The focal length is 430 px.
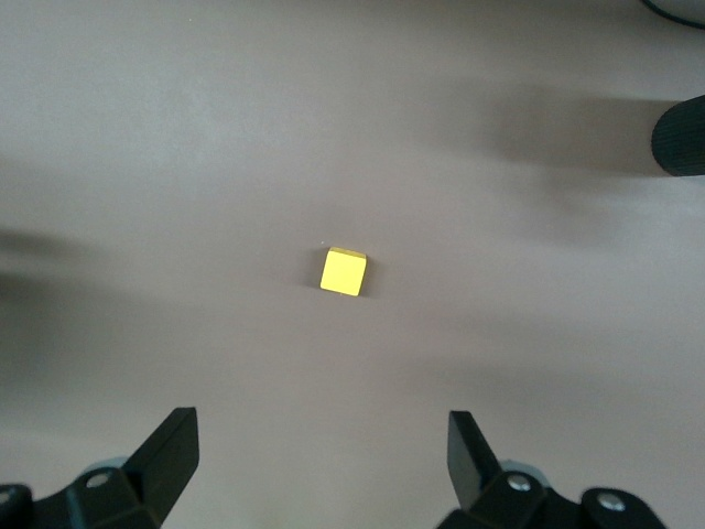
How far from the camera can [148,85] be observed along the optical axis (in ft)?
1.812

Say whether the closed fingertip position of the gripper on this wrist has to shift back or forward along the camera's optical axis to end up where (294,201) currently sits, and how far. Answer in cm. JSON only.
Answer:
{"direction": "forward", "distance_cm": 40.9}

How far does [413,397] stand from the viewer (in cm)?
61.4

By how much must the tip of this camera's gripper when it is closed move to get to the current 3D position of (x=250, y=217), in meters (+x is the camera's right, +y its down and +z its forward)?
(-0.131, -0.126, 0.414)

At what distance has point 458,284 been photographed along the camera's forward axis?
23.10 inches

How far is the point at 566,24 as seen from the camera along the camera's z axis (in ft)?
1.743

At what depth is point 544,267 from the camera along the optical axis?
58.0 cm

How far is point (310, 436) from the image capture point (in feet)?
2.058

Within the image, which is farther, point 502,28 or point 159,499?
point 502,28

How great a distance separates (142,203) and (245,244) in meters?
0.149

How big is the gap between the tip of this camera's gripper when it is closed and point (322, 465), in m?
0.529

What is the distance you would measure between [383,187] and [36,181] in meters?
0.472

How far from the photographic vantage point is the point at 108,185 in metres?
0.574

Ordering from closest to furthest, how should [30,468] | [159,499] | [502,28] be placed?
[159,499] < [502,28] < [30,468]

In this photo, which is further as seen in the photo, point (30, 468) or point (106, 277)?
point (30, 468)

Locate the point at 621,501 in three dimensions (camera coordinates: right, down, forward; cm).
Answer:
(5.9, 5.3, 9.4)

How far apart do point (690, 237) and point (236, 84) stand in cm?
63.9

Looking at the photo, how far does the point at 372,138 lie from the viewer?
1.831 feet

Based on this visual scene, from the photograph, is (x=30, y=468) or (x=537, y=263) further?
(x=30, y=468)

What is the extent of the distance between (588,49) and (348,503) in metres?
0.714

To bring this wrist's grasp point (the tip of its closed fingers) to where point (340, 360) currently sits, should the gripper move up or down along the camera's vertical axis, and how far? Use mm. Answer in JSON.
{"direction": "down", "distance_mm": 75}

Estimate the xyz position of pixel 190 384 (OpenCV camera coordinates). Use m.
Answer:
(-0.240, 0.171, 0.618)

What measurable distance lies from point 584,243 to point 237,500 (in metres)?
0.631

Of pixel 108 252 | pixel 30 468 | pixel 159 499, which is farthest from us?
pixel 30 468

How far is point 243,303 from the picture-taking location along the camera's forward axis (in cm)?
59.7

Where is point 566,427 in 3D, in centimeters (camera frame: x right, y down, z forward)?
(30.8, 23.5, 61.7)

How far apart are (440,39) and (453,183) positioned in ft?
0.597
